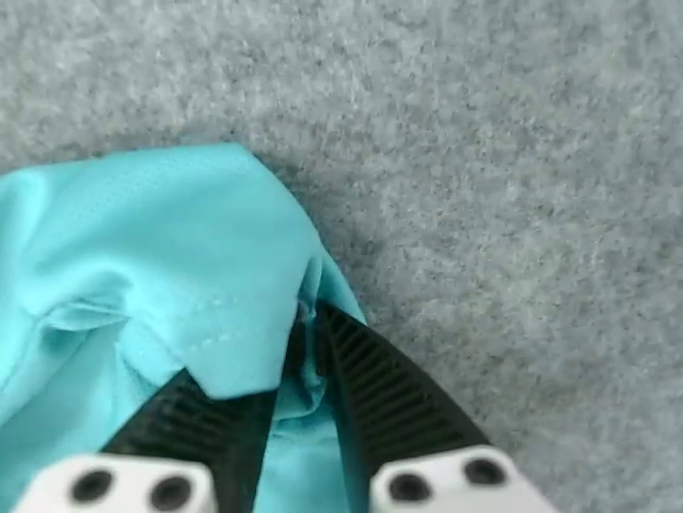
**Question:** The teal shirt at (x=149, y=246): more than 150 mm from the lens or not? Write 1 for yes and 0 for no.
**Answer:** 0

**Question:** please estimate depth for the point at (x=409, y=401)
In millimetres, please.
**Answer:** 94

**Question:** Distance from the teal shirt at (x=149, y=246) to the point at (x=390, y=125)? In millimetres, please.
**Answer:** 62

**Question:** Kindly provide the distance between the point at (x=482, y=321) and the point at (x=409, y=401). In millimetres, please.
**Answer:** 45

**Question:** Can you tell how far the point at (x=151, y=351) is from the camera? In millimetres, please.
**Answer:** 115

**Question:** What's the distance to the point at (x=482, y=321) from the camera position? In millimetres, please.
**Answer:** 130

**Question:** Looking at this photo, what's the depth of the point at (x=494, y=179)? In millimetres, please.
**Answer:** 122

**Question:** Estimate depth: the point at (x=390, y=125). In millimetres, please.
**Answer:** 118

